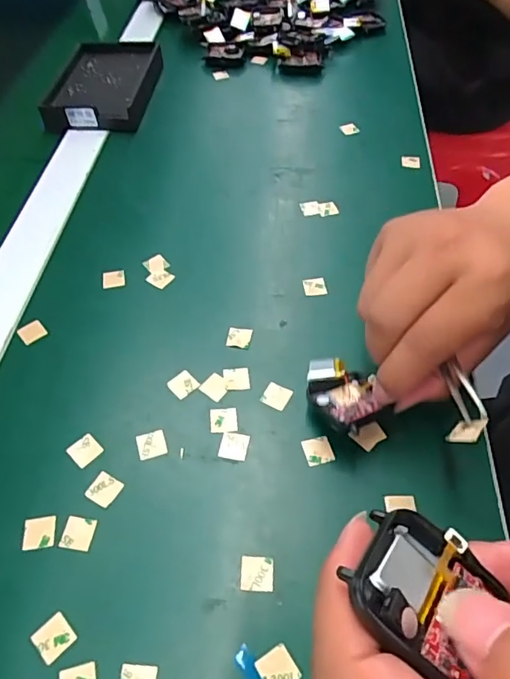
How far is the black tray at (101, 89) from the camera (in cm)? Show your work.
Edge pixels: (45, 129), (159, 46)
Actual size ≈ 14.4 cm
Size in the image = √((159 − 45)² + (129 − 46)²) = 141 px
Focal length ≈ 500 px
Depth = focal length × actual size / size in the image = 500 × 14.4 / 141 = 51.1 cm
